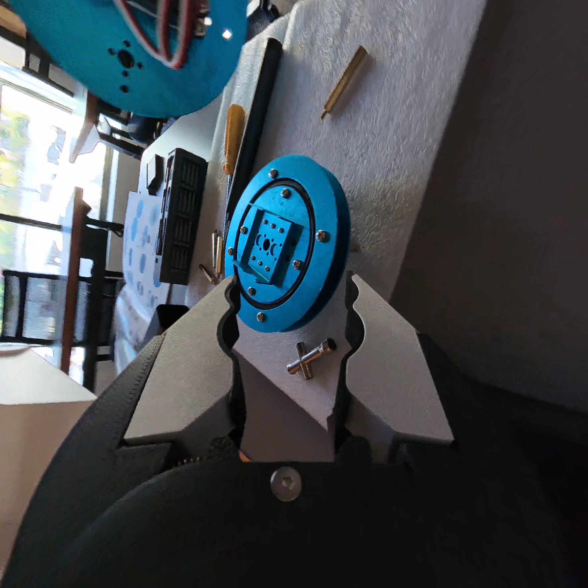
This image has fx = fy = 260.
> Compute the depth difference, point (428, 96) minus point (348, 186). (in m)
-0.033 meters.
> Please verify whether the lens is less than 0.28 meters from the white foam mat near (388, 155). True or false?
True.
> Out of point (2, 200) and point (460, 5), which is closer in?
Point (460, 5).
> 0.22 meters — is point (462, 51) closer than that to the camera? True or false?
True.
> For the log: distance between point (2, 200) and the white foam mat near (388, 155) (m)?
3.667 meters.
